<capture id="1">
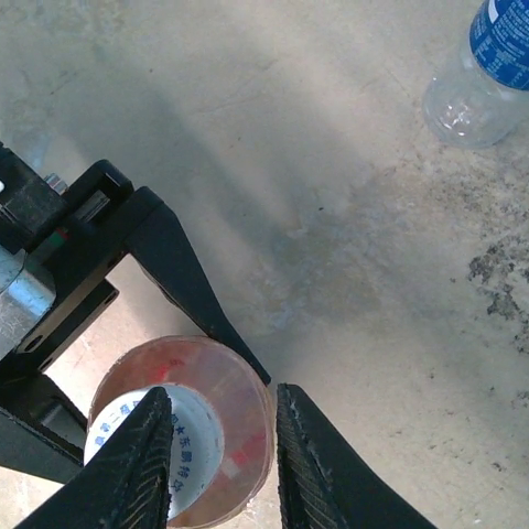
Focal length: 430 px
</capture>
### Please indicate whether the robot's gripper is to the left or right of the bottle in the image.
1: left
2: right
1

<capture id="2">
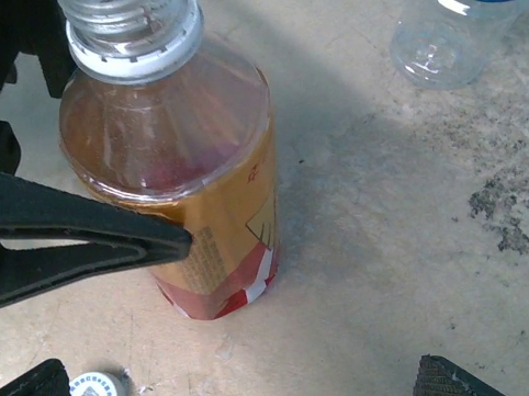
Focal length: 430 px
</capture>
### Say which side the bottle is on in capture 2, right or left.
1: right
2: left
2

